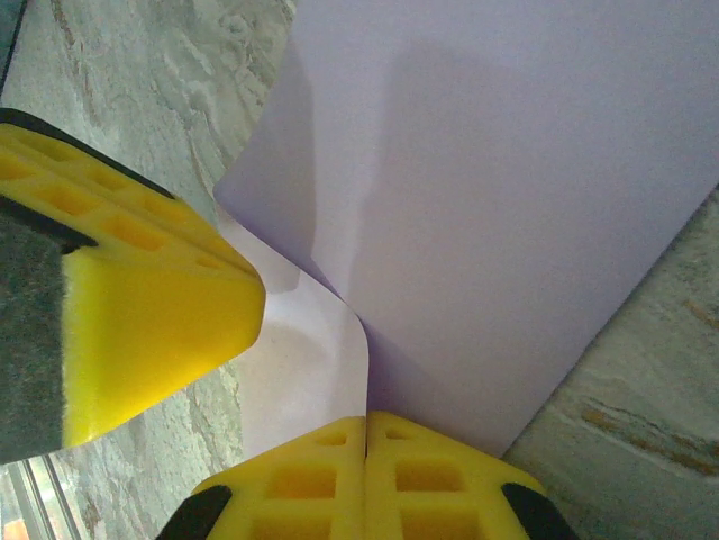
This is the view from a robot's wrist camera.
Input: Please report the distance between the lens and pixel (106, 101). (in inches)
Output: Approx. 7.3 in.
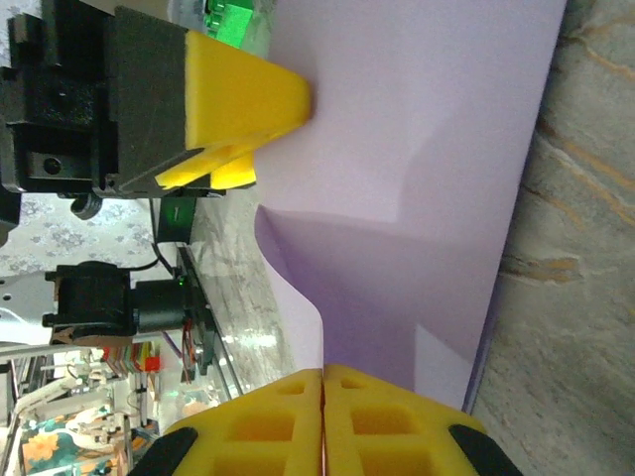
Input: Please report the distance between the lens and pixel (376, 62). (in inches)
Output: Approx. 5.4 in.
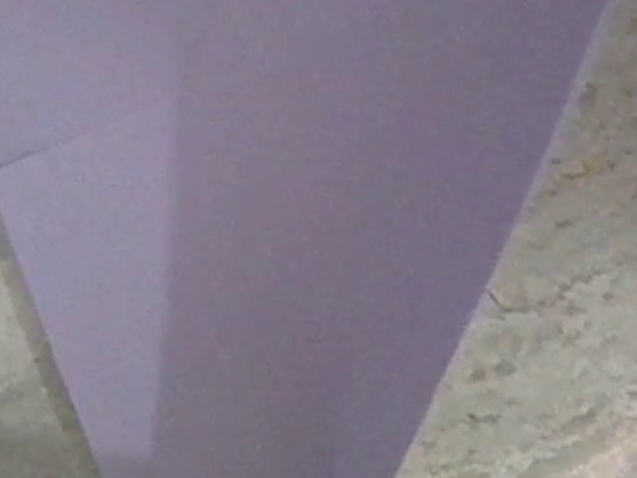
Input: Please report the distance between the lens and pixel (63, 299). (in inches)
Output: Approx. 4.1 in.
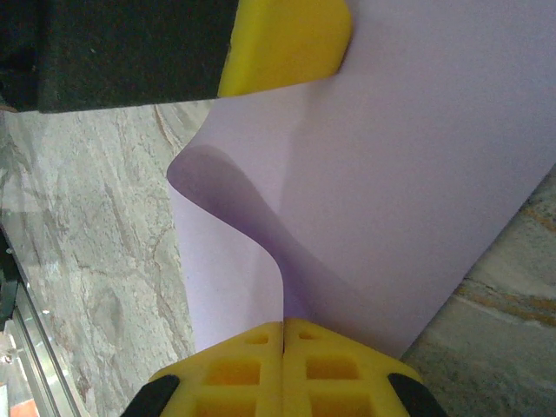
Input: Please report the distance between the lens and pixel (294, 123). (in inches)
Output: Approx. 4.0 in.
